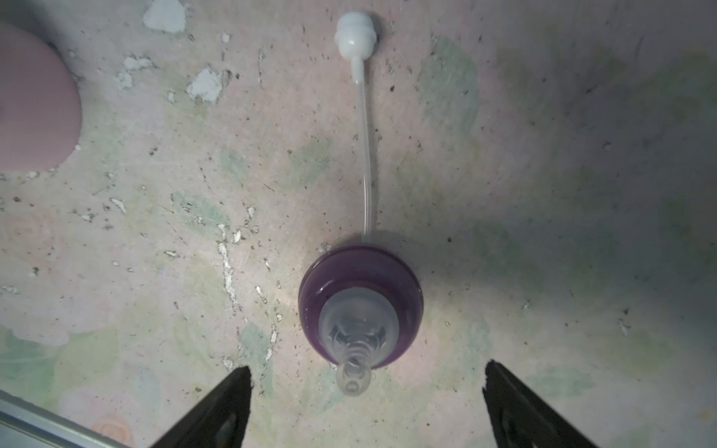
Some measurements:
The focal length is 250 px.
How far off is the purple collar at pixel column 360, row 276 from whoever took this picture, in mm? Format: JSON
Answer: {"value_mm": 121}
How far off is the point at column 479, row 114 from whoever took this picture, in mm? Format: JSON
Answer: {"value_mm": 131}
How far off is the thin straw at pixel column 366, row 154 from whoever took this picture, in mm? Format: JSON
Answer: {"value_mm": 136}
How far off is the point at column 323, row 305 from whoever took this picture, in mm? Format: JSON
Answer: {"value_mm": 122}
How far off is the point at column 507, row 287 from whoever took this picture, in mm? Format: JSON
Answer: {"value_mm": 146}
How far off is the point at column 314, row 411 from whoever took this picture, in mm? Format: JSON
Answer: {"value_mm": 164}
